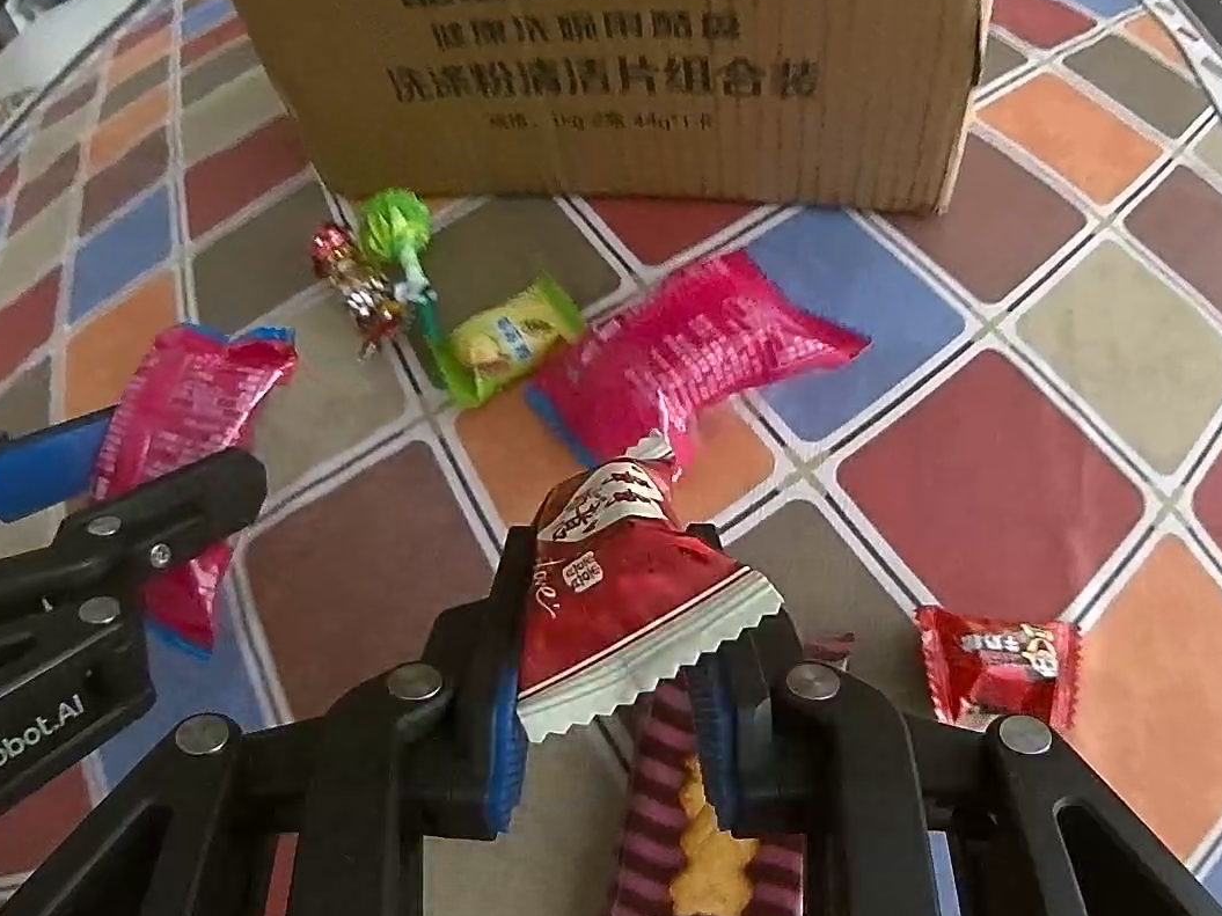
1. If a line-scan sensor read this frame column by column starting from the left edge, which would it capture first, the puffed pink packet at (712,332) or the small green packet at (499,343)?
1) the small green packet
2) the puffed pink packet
1
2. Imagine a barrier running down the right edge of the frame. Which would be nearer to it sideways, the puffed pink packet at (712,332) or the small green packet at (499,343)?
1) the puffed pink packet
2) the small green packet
1
